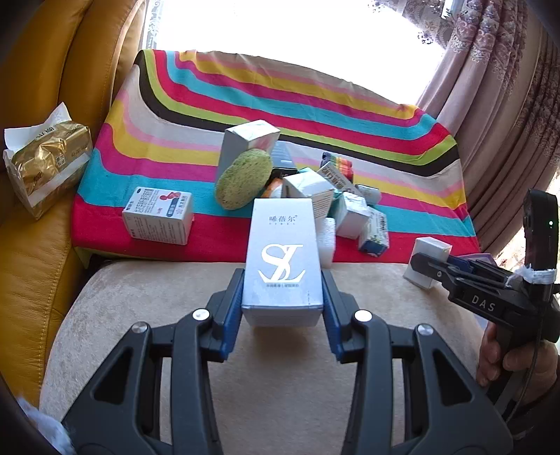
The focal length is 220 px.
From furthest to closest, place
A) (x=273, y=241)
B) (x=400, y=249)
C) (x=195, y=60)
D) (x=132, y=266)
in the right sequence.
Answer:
(x=195, y=60) → (x=400, y=249) → (x=132, y=266) → (x=273, y=241)

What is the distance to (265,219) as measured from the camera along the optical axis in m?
0.135

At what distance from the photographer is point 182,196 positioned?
20.0 centimetres

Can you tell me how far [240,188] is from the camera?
221 millimetres

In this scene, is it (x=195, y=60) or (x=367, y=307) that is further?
(x=195, y=60)

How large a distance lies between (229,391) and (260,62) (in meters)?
0.718

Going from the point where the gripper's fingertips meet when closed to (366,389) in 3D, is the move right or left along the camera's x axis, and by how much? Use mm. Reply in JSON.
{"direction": "right", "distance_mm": 24}

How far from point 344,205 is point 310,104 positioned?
1.486 feet

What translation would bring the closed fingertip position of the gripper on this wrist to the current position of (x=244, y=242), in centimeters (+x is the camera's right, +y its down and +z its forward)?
(-4.2, -1.0, 10.3)

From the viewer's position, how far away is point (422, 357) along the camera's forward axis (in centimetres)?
5.0

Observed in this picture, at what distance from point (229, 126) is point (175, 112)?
12.6cm

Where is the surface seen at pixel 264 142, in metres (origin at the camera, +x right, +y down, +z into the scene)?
(-0.021, -0.087, 0.232)

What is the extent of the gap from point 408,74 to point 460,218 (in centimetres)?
57.3

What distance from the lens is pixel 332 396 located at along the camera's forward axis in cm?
9.1

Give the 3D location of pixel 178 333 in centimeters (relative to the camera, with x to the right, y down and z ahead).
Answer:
(-3.8, 4.1, 6.4)

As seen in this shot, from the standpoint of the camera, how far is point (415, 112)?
60.0cm

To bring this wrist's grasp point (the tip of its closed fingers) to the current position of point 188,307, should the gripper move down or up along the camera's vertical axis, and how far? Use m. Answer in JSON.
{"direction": "down", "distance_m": 0.027}

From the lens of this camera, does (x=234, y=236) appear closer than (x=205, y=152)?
Yes

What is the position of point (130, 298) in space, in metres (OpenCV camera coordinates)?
(-0.115, 0.060, 0.125)

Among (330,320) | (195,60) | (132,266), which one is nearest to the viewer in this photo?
(330,320)

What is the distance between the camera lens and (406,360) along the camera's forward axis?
0.060 metres

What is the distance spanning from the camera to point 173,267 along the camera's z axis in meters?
0.180

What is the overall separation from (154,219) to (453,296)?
0.845ft

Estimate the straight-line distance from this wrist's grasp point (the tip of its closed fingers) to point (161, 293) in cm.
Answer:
9.4

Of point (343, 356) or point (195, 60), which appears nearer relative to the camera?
point (343, 356)

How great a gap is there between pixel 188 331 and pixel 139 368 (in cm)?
2.4

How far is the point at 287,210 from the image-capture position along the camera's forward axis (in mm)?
140
